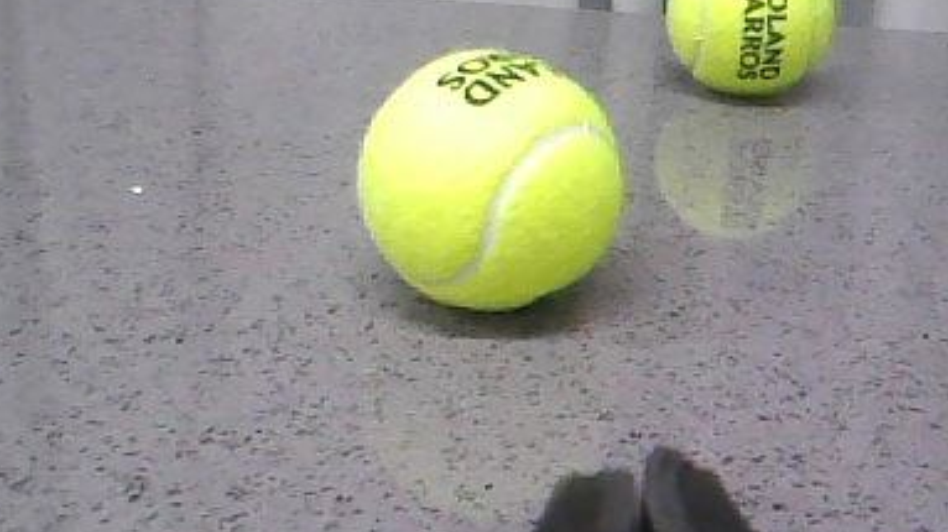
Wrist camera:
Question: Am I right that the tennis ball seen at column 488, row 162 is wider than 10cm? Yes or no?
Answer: No.

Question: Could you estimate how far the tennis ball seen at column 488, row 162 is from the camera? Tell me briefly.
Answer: Approximately 28.6cm.

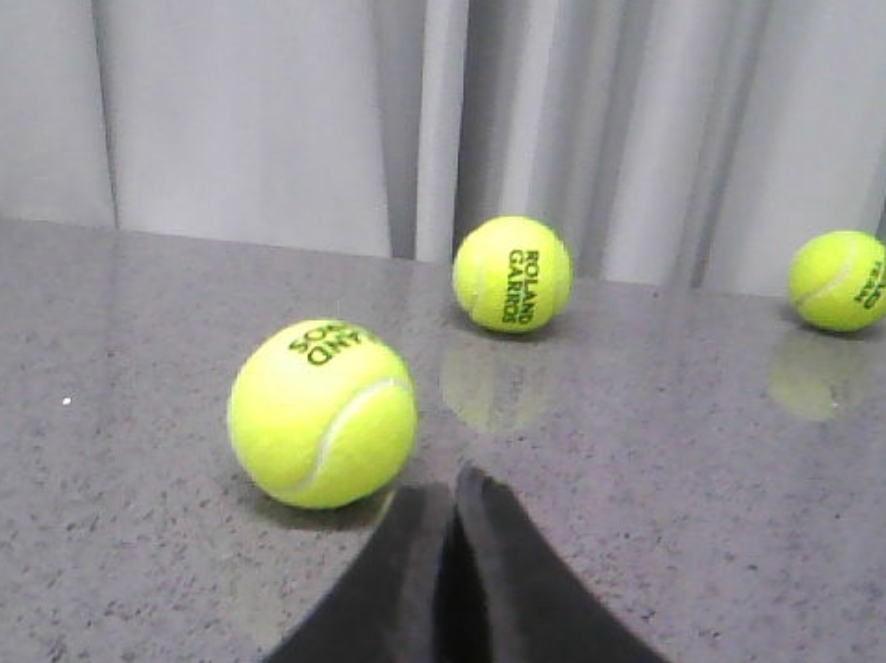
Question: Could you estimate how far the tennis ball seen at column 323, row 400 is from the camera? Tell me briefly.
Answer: Approximately 30.6cm.

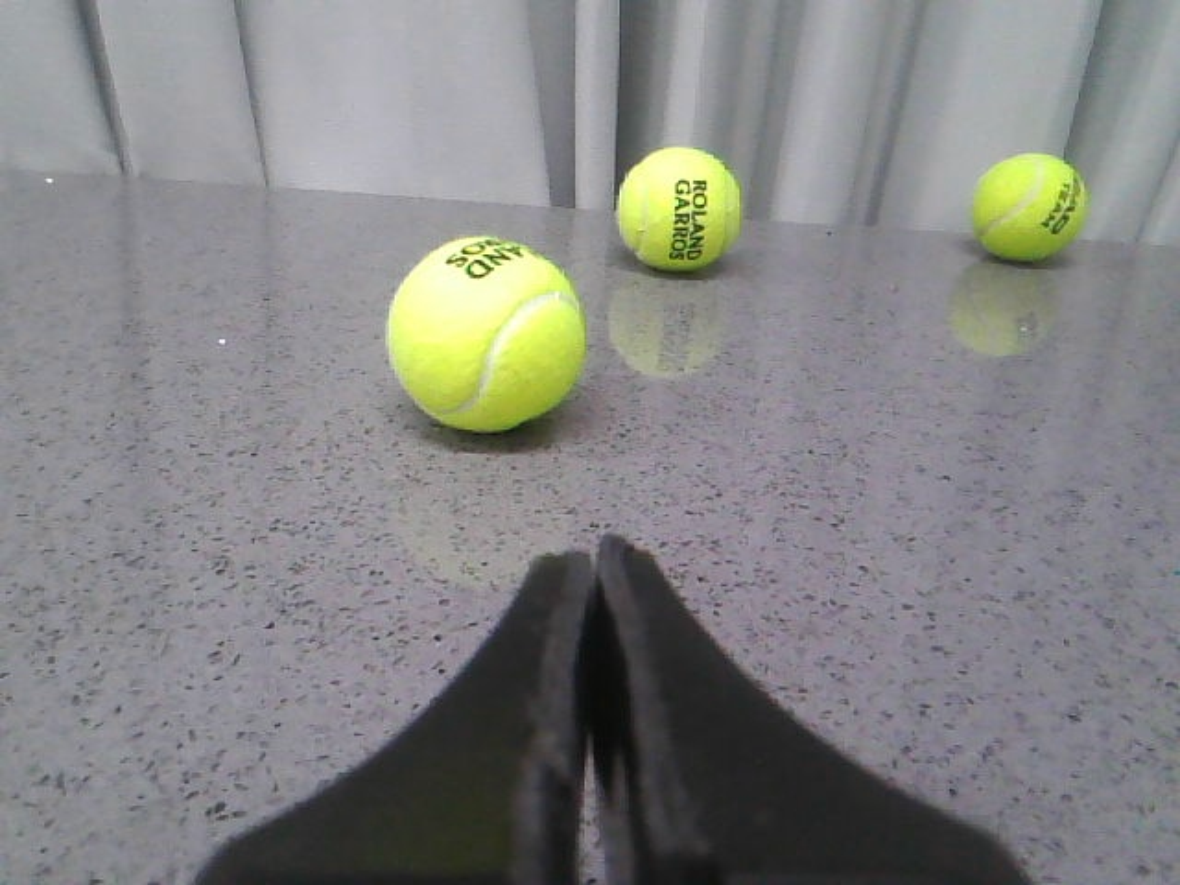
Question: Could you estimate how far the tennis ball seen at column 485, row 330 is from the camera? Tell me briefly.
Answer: Approximately 28.6cm.

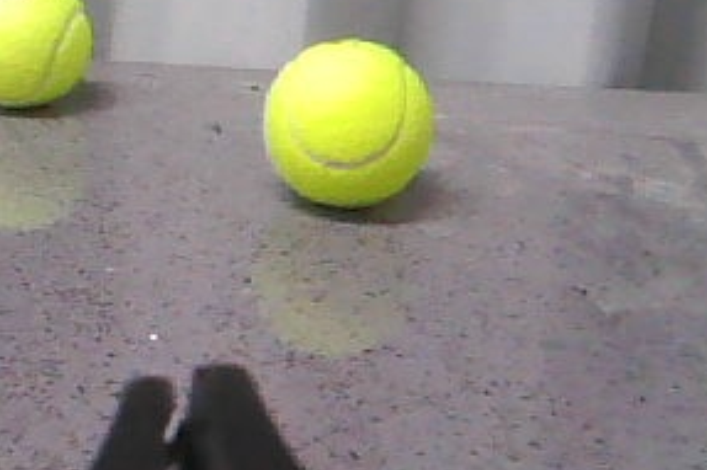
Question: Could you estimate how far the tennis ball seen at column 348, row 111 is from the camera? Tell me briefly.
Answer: Approximately 46.2cm.

